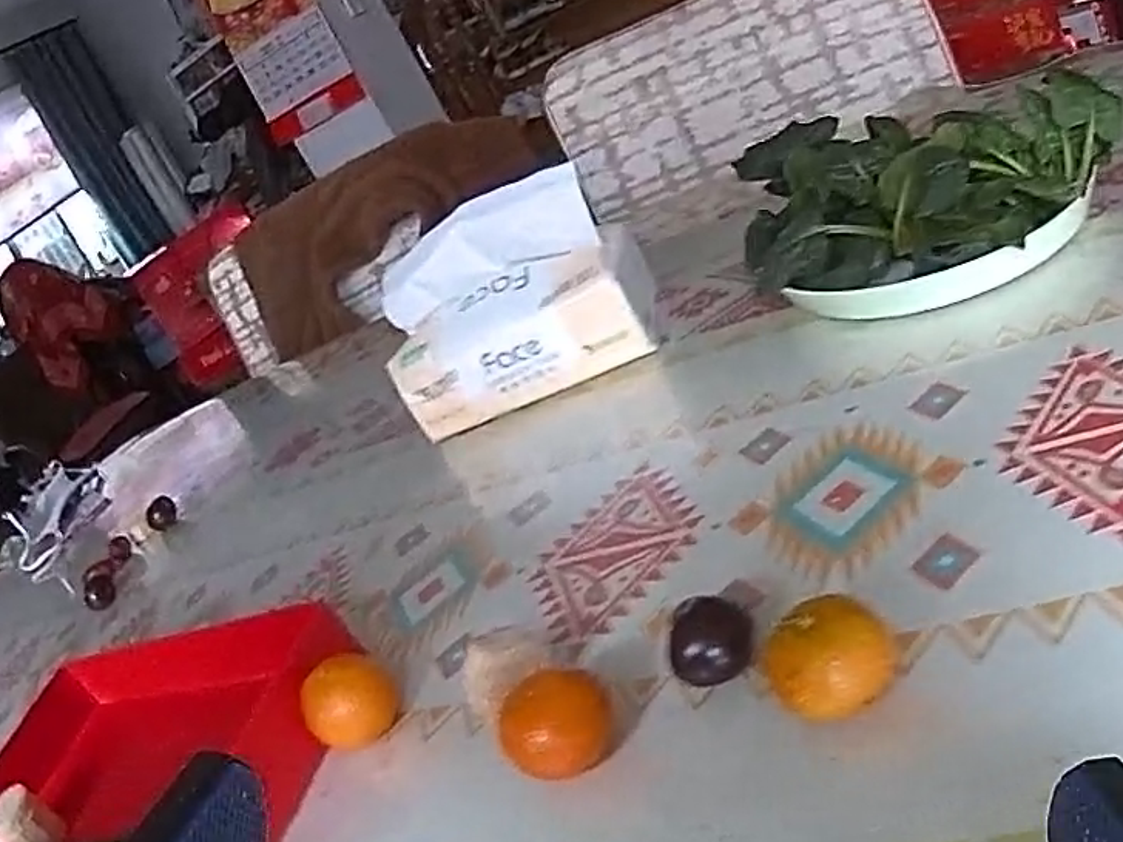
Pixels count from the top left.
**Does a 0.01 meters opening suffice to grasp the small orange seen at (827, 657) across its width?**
no

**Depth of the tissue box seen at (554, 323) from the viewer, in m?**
0.483 meters

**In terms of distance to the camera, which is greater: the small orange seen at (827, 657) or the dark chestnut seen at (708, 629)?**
the dark chestnut

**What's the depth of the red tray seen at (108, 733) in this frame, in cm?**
43.8 centimeters

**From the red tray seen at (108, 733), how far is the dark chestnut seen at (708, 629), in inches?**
14.3 inches

